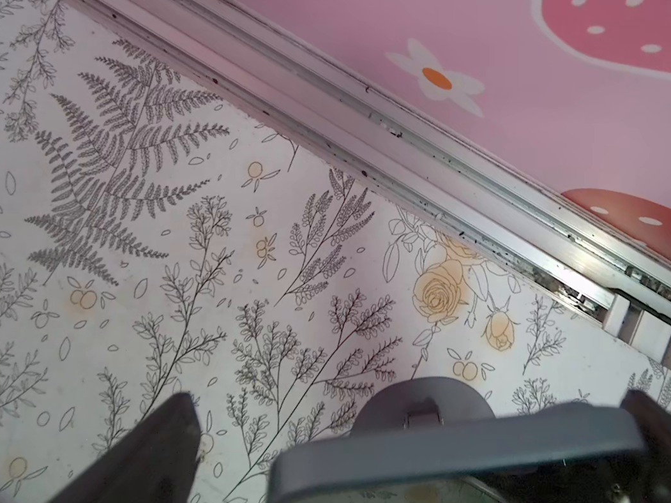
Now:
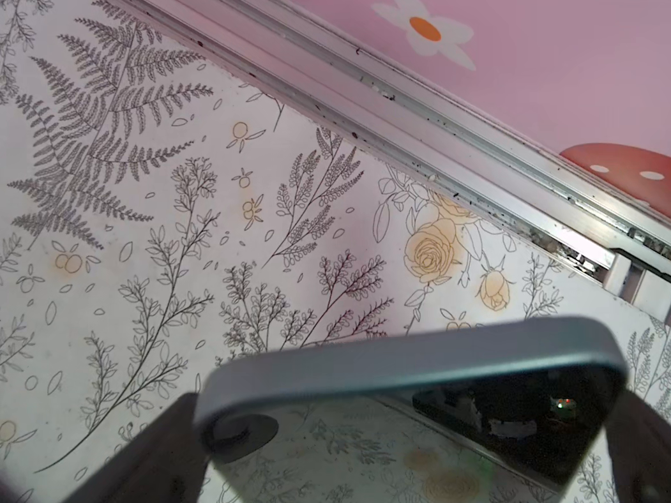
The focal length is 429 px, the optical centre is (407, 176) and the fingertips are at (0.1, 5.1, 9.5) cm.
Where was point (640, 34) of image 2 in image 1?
[646, 107]
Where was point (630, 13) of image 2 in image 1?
[637, 89]
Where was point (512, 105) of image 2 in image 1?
[517, 149]
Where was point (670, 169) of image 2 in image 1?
[668, 218]
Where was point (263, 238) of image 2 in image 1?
[276, 276]
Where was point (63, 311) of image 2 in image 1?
[77, 347]
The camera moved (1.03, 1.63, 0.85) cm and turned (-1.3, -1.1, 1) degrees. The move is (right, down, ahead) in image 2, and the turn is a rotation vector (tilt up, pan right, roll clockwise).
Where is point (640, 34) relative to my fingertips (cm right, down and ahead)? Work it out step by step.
In image 1: (646, 107)
Lens distortion: small, but non-square pixels can throw off triangulation
Estimated depth ≈ 14.5 cm
Right of the camera ≈ 7.9 cm
Down from the camera ≈ -4.5 cm
Offset = (right, down, depth) − fingertips = (7.9, -4.5, 14.5) − (0.1, 5.1, 9.5) = (7.8, -9.6, 5.0) cm
Between the fingers? no
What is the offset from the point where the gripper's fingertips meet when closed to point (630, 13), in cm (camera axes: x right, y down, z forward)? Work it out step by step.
In image 1: (637, 89)
Lens distortion: small, but non-square pixels can throw off triangulation
Estimated depth ≈ 13.9 cm
Right of the camera ≈ 7.2 cm
Down from the camera ≈ -4.9 cm
Offset = (right, down, depth) − fingertips = (7.2, -4.9, 13.9) − (0.1, 5.1, 9.5) = (7.1, -10.0, 4.4) cm
Between the fingers? no
